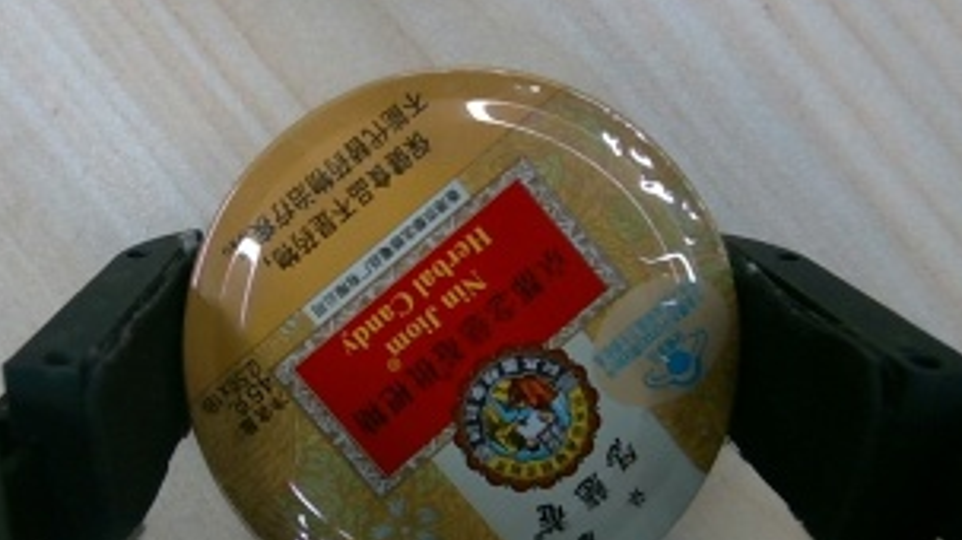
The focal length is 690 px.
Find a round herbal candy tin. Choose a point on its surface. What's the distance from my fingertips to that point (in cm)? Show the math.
Where the fingertips would meet: at (447, 271), depth: about 11.2 cm
Round herbal candy tin: at (461, 338), depth: about 7.6 cm
Forward = object depth - fingertip depth = 7.6 - 11.2 = -3.6 cm
Right of the fingertips: about -0.1 cm
Down from the fingertips: about 0.5 cm
Distance = sqrt(forward^2 + right^2 + down^2) = sqrt((-3.6)^2 + (-0.1)^2 + 0.5^2) = 3.6 cm
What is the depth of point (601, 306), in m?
0.076
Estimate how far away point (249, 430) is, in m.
0.076
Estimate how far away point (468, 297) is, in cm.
7.6
